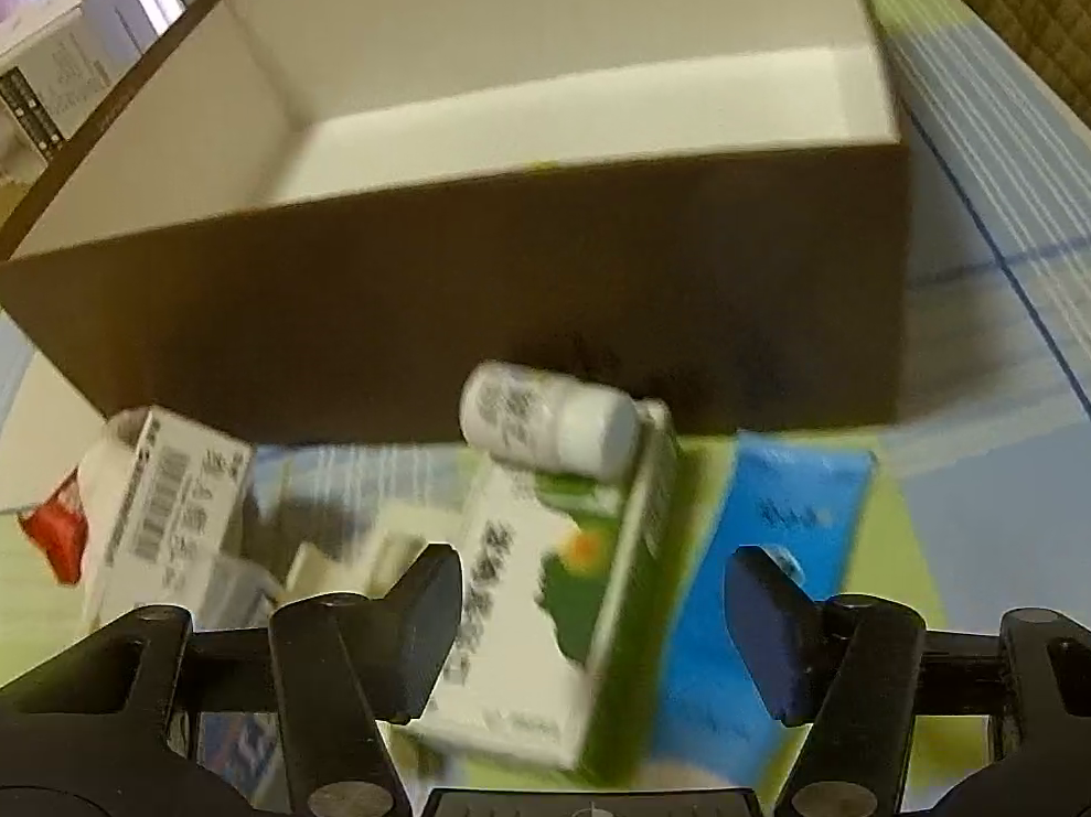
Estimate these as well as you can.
1. Would pushing the small white bottle located at [551, 421] to the left, as seen from the camera, move it toward the blue packet located at [792, 491]?
No.
2. If the blue packet located at [792, 491] is struck on the side facing toward the small white bottle located at [551, 421], which way does it get knocked from the camera's view, right or left?
Right.
